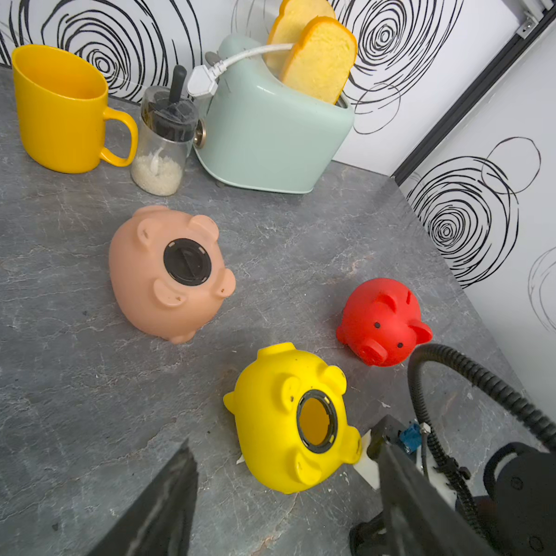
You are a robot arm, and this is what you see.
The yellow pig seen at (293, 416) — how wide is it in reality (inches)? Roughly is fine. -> 4 in
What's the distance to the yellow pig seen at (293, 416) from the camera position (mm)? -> 252 mm
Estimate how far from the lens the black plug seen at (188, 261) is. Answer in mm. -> 282 mm
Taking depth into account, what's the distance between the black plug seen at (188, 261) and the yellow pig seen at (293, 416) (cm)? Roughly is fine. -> 15 cm
